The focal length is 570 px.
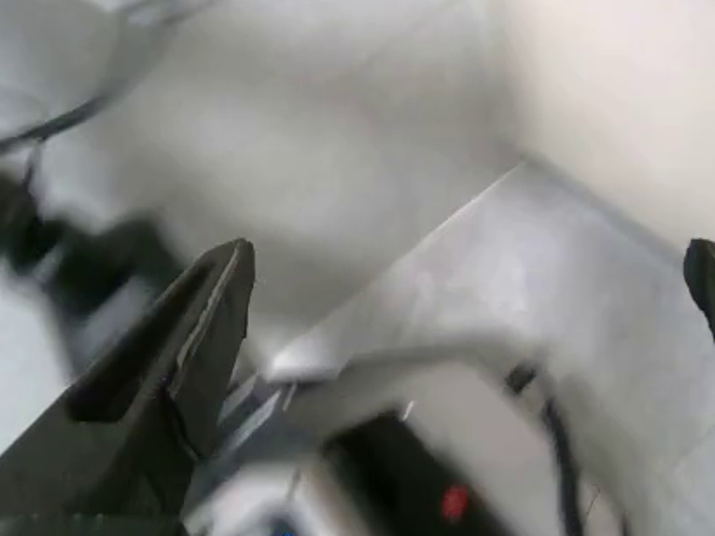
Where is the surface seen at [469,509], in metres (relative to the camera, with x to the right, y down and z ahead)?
(0.119, 0.256, 0.592)

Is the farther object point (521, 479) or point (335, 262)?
point (335, 262)

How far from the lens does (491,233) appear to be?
37.72 inches

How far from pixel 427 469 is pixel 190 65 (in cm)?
53.8

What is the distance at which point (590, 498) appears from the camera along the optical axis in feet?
1.88

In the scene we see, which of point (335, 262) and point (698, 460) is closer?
point (698, 460)

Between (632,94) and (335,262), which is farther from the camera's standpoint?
(335,262)

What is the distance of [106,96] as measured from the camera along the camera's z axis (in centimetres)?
67.5

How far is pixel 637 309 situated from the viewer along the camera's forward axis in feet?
2.61

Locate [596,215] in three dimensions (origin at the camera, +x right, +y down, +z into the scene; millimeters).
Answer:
(392, -86, 892)

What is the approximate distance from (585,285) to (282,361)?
580 millimetres

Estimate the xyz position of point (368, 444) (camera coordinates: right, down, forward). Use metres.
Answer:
(0.015, 0.206, 0.666)

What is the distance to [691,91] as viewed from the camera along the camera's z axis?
572 mm

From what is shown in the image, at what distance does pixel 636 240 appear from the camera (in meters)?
0.85

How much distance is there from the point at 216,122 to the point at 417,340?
1.554ft

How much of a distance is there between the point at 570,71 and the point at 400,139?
0.28 m

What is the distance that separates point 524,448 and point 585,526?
0.10m

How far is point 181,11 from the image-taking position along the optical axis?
657 mm

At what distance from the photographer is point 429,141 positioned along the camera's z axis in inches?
36.39

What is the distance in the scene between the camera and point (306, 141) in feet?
2.69

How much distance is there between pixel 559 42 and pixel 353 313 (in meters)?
0.59
